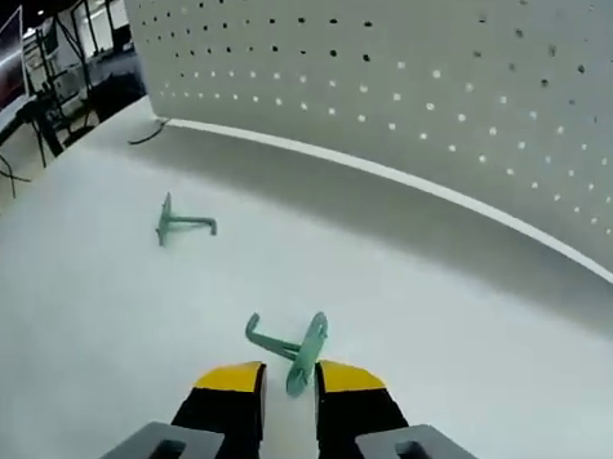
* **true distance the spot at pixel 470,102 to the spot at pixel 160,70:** 0.33 m
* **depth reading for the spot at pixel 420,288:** 0.16 m
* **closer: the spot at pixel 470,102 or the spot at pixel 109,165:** the spot at pixel 470,102
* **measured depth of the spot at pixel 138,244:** 0.18 m
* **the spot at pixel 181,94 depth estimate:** 0.27 m
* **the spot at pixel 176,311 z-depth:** 0.15 m
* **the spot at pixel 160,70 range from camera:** 0.26 m
